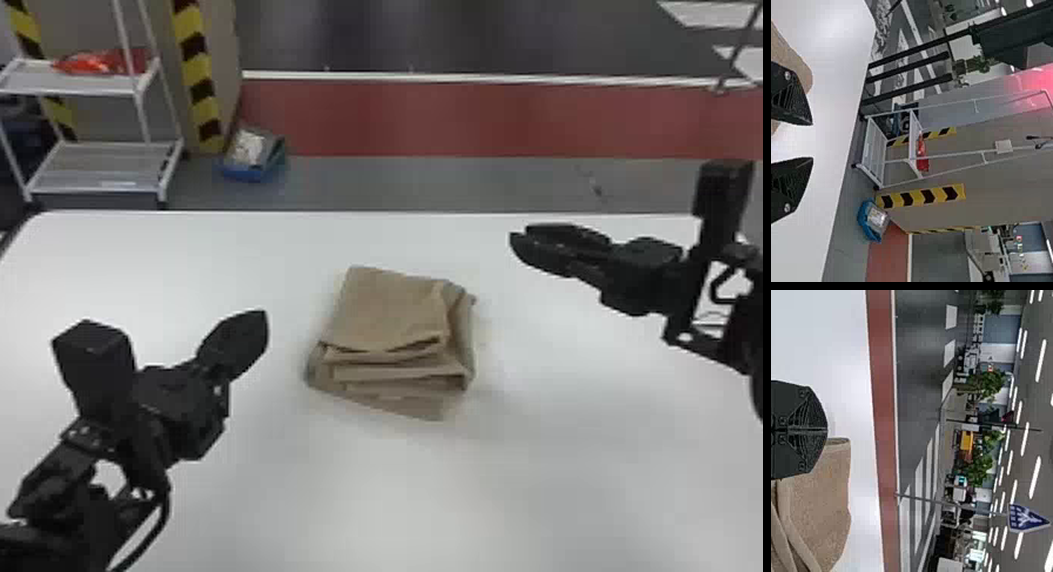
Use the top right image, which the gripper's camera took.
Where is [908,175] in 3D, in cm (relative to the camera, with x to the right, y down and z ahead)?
(-3.0, 30.9, 228.2)

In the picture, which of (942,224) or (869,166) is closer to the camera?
(869,166)

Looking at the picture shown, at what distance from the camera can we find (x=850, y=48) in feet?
2.10

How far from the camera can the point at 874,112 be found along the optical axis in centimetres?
269.0

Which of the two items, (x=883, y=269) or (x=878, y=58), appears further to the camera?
(x=878, y=58)

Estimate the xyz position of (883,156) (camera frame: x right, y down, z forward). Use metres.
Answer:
(-0.282, 0.153, 2.465)

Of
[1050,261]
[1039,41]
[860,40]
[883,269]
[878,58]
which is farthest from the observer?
[1050,261]

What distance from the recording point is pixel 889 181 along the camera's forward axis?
7.656 feet

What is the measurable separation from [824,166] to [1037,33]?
194.6cm

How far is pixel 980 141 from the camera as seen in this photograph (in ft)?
7.40

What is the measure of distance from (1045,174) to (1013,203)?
40.8cm

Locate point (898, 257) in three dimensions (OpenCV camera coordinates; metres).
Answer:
(-0.141, 1.190, 2.588)

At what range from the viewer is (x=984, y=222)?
2.49 m

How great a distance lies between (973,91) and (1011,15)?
90.5 centimetres

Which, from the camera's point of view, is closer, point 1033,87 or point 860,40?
point 860,40

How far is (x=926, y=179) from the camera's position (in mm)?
2206

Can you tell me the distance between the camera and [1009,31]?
1.91m

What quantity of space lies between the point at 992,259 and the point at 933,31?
7366 mm

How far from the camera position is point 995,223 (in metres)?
2.49

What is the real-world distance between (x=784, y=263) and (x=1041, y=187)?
6.493 ft

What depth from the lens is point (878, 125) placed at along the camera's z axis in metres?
2.67

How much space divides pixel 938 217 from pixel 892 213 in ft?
1.44

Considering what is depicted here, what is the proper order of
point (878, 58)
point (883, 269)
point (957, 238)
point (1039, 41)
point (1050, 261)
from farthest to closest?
point (1050, 261), point (957, 238), point (878, 58), point (883, 269), point (1039, 41)
